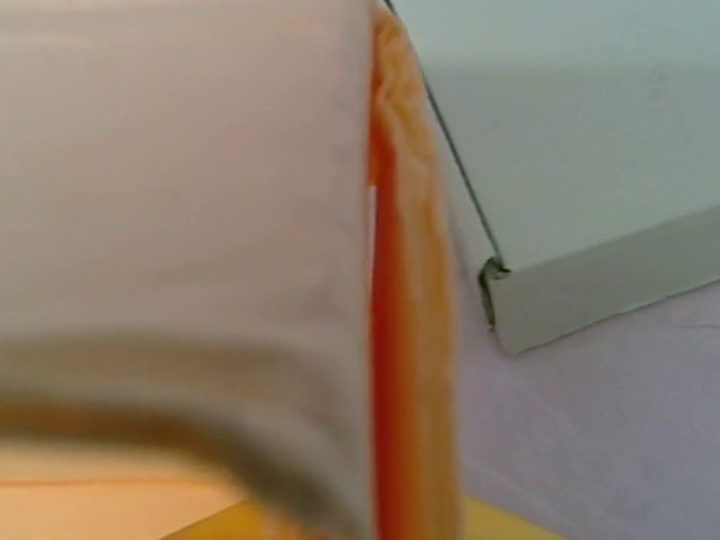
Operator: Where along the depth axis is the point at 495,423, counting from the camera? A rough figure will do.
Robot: About 17 centimeters.
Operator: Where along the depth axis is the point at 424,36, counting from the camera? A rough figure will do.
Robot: About 18 centimeters.
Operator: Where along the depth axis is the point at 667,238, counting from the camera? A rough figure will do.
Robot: About 14 centimeters.
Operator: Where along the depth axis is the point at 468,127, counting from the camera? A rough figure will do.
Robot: About 16 centimeters.
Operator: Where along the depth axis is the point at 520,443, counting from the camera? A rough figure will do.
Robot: About 17 centimeters.
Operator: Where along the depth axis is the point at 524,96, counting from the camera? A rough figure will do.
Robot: About 16 centimeters.
